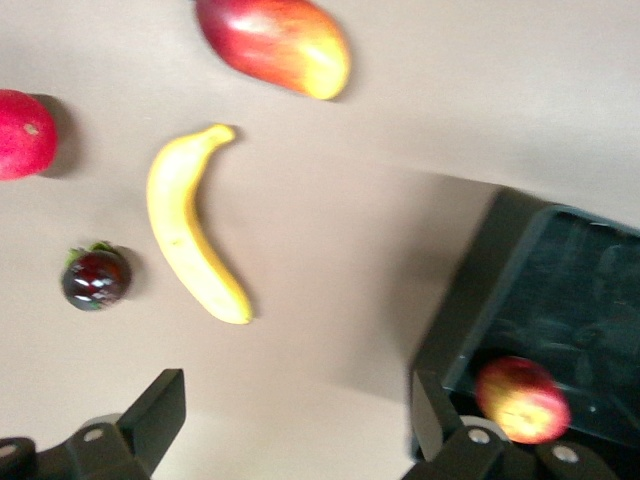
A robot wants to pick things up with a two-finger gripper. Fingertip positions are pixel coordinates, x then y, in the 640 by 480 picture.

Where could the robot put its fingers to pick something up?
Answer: [[74, 243], [130, 305]]

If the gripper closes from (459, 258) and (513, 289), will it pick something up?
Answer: Yes

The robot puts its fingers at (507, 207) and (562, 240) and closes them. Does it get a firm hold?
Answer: No

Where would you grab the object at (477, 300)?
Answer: [[442, 296], [494, 319]]

